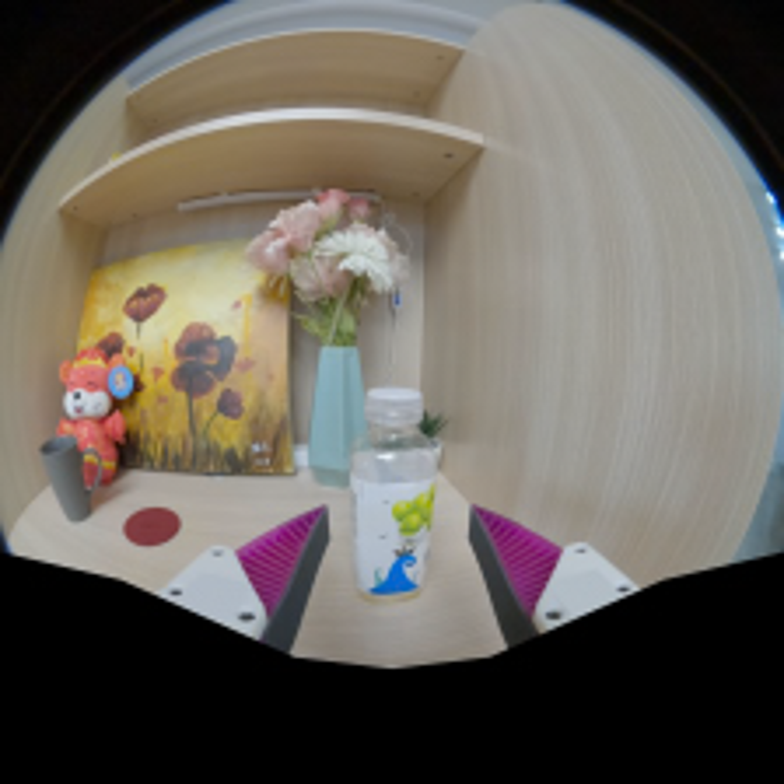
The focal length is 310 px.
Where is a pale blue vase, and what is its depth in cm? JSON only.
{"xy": [337, 397], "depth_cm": 40.6}
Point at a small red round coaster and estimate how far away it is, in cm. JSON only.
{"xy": [152, 526], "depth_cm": 25.7}
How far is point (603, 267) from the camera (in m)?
0.17
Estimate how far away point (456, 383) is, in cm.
44.3
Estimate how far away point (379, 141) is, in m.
0.31
